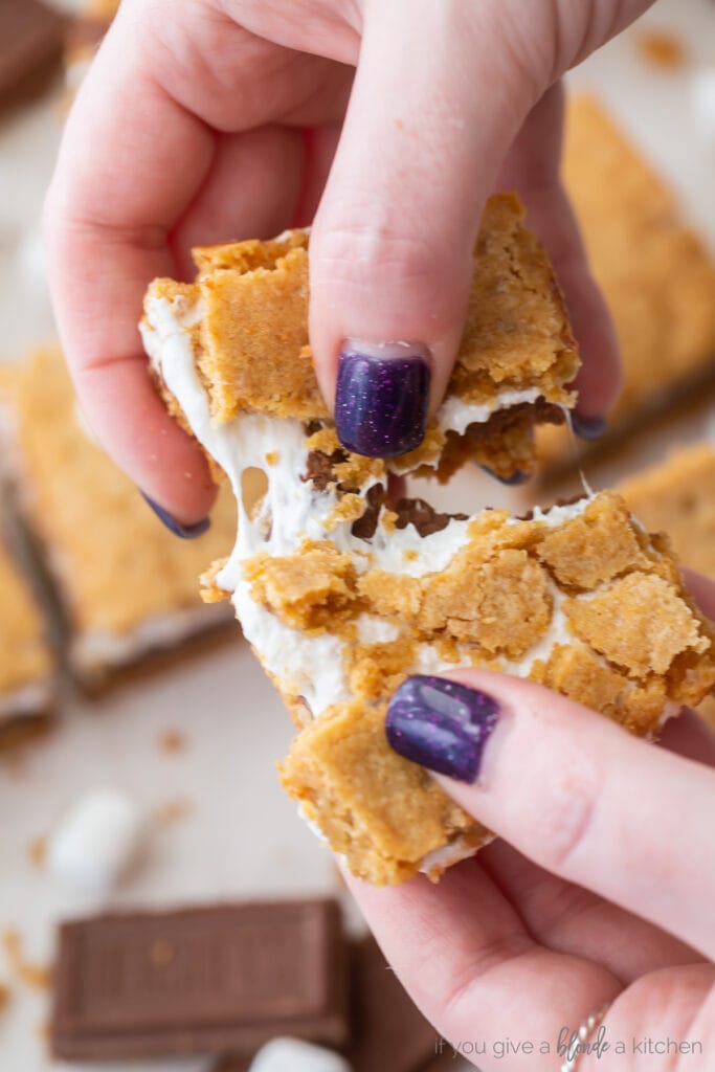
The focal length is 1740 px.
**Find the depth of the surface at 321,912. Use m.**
About 0.239 m from the camera.

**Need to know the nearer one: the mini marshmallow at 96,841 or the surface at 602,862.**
The surface at 602,862 sits closer.

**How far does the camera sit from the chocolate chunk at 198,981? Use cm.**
23.9 cm, roughly.

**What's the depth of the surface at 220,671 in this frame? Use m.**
Somewhere near 0.276 m.

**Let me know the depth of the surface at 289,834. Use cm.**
Its depth is about 25.9 cm.

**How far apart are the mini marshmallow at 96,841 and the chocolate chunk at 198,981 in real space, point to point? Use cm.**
That's roughly 2.8 cm.

